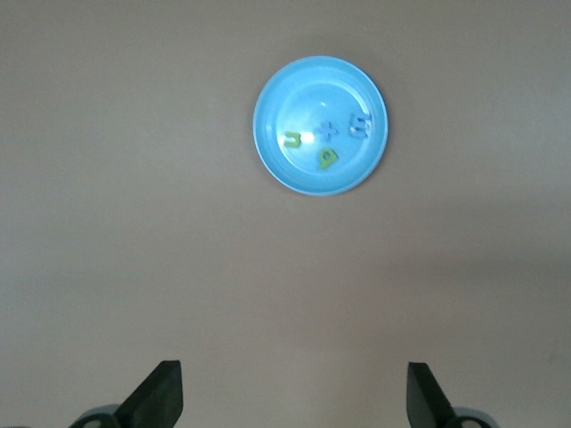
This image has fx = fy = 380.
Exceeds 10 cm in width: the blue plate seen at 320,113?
yes
